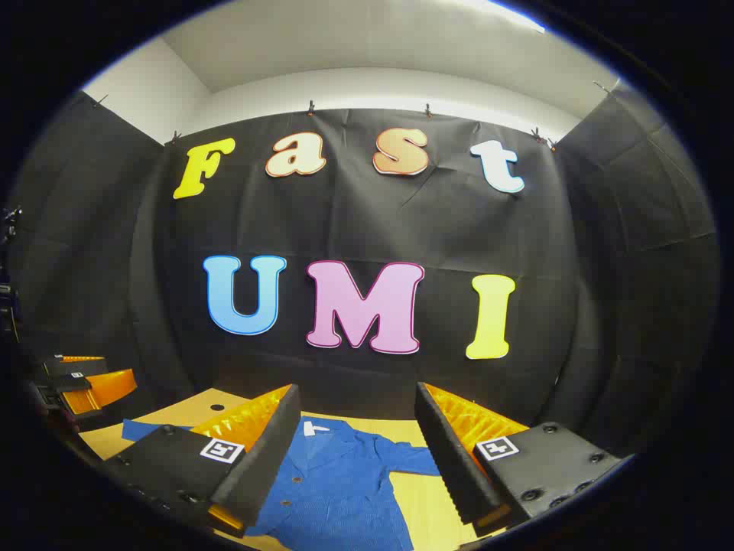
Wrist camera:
Of the two, the spot at pixel (381,101) and the spot at pixel (400,429), the farther is the spot at pixel (381,101).
The distance from the camera to the spot at pixel (362,133) comes out to 82.0 cm.
The distance from the camera to the spot at pixel (363,246) comes out to 77.0 cm.
The camera sees the spot at pixel (418,148) at a depth of 81.0 cm.
The range from the camera to the spot at pixel (438,284) is 74.7 cm.
The spot at pixel (224,253) sits 78.5 cm from the camera.
Going straight from the spot at pixel (381,101) to the spot at pixel (362,133) covers 29.4 cm.
